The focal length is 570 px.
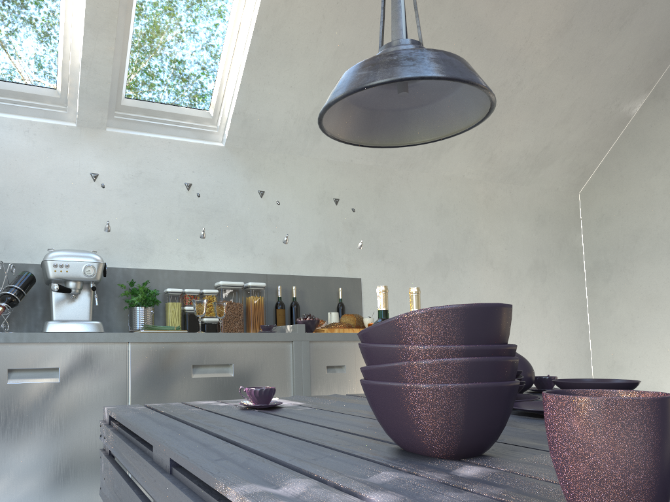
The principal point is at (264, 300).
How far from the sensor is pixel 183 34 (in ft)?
11.7

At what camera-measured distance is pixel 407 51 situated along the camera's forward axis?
1273mm

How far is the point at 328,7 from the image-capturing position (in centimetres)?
352

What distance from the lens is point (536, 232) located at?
16.5ft

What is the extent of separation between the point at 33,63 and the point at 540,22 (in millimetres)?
3400

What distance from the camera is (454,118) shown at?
1.53 metres

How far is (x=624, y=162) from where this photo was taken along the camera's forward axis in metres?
4.90

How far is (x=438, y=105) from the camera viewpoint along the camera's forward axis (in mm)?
1545

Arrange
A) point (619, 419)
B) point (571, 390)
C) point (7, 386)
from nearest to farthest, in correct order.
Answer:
point (619, 419)
point (571, 390)
point (7, 386)

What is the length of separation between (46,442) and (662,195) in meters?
4.90

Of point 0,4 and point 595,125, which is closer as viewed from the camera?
point 0,4

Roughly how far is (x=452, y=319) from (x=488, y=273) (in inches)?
172

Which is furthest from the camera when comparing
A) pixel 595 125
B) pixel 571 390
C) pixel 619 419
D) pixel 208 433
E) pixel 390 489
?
pixel 595 125

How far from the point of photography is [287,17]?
11.5 feet

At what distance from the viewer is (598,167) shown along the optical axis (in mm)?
5126

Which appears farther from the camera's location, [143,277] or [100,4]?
[143,277]

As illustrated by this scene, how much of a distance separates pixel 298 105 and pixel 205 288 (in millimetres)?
1407

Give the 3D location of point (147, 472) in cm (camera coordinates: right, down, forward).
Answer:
(-21, 30, 101)

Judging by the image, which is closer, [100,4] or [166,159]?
[100,4]

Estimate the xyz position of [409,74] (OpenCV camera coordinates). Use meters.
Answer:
(0.32, -0.48, 1.22)

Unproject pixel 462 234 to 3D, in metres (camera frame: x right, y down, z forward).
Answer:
(1.64, -0.54, 4.71)

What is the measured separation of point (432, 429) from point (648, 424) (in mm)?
327

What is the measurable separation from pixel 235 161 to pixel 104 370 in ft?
5.87
